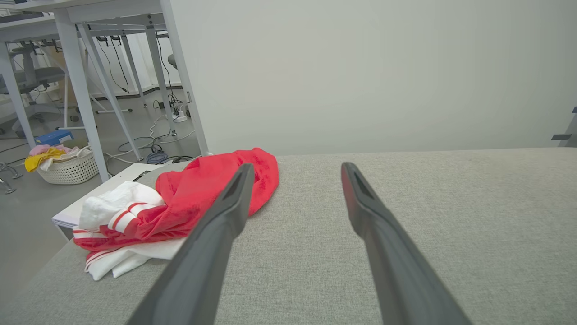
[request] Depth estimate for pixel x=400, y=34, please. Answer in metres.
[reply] About 0.550 metres
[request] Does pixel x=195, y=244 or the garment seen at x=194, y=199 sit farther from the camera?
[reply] The garment seen at x=194, y=199
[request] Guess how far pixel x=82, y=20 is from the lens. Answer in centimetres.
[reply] About 72.1 centimetres
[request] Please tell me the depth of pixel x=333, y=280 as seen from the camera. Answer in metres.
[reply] About 0.229 metres
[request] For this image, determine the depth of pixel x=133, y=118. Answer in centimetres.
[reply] About 198.6 centimetres
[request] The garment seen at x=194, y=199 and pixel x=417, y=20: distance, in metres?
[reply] About 0.640 metres
